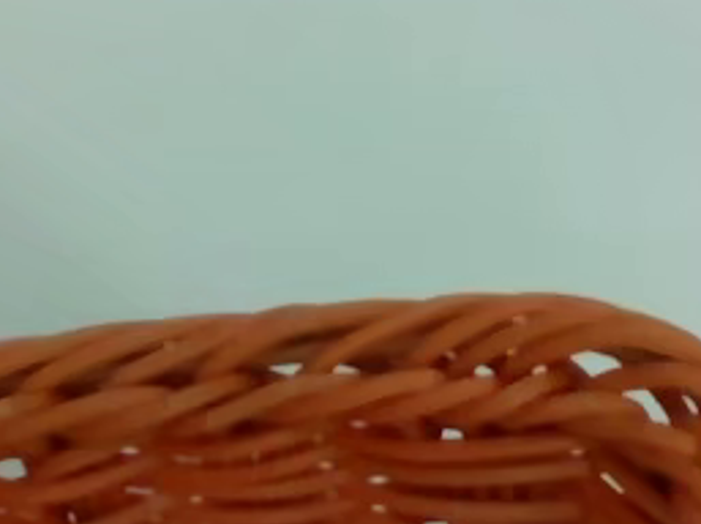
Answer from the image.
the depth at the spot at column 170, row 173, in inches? 16.7 in
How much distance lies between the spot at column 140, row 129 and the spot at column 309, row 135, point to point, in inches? 1.7 in
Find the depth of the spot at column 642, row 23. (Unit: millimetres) 479 mm
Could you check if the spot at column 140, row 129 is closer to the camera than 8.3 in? No
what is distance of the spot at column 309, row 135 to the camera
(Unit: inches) 17.2 in
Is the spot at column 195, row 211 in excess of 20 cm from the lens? Yes
